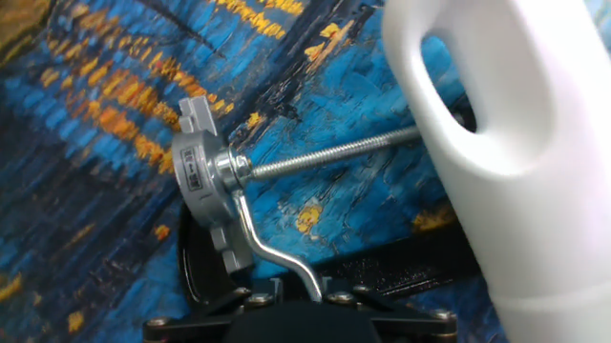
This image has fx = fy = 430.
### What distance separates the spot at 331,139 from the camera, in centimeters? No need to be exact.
Around 32 cm.

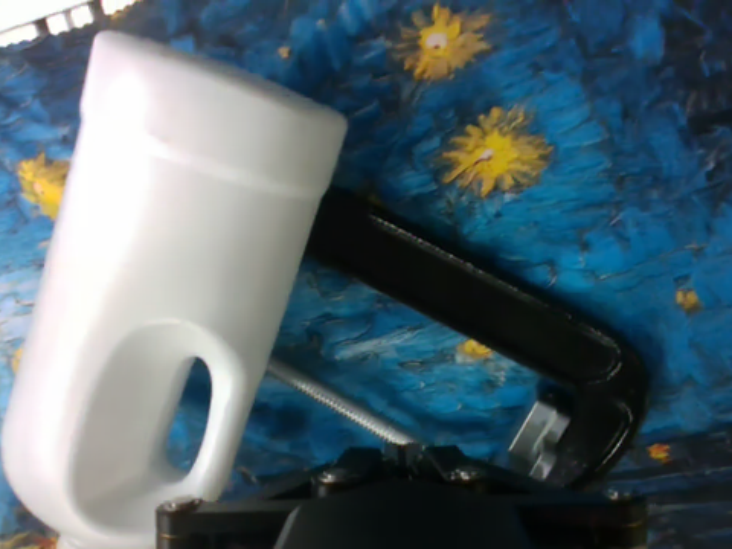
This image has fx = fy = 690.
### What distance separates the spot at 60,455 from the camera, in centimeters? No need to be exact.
Around 36 cm.

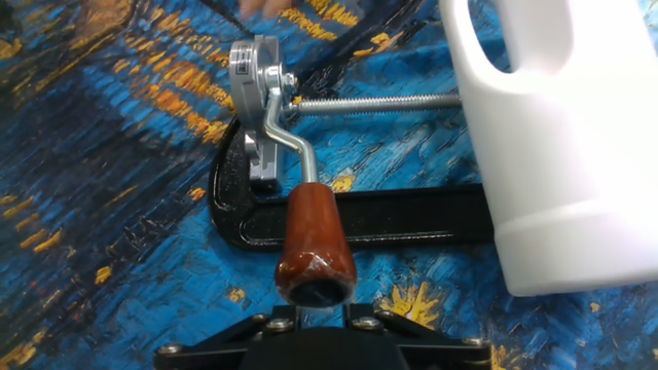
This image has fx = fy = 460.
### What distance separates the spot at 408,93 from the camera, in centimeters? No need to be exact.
Around 42 cm.

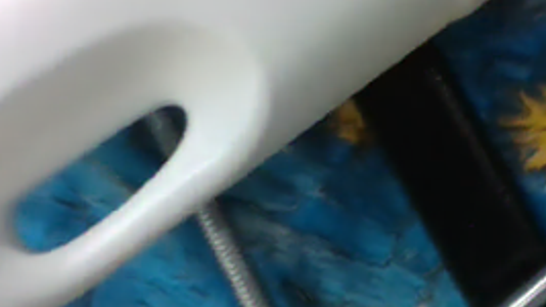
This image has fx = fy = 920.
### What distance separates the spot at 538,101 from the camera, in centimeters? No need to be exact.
Around 41 cm.

